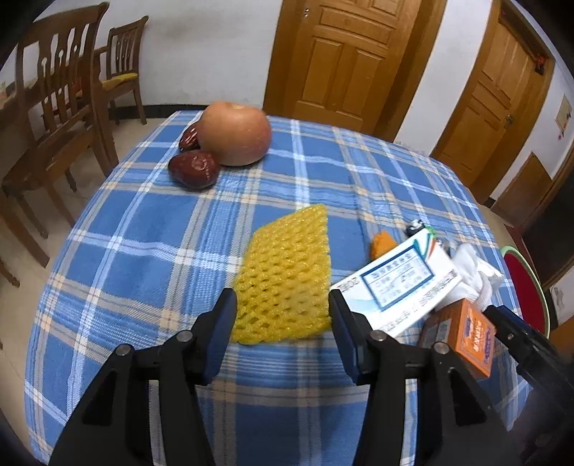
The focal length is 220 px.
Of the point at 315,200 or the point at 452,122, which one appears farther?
the point at 452,122

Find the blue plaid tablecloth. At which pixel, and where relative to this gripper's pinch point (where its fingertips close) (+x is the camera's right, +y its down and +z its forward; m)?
(144, 258), offset (-0.103, -0.019, 0.007)

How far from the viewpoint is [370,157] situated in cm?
28.2

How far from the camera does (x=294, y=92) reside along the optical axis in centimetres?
142.6

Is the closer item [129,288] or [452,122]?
[129,288]

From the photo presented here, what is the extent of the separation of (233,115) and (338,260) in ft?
0.517

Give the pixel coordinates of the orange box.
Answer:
(462, 336)

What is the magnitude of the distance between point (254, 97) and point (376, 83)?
912mm

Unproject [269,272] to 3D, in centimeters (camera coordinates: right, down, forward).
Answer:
(-1.0, 2.2, 13.8)

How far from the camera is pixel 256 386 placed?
103mm

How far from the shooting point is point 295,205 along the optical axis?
0.196 metres

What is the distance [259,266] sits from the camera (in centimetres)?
14.0

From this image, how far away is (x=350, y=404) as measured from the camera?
10.1 centimetres

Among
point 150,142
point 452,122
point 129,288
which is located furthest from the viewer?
point 452,122

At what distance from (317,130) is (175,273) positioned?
0.281 meters

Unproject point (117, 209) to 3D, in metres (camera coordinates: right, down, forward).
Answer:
(-0.154, -0.026, 0.159)

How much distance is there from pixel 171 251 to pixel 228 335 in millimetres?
84

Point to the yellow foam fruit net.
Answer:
(285, 277)

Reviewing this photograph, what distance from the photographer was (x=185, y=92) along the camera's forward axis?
1.252m

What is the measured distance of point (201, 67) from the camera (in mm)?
1108
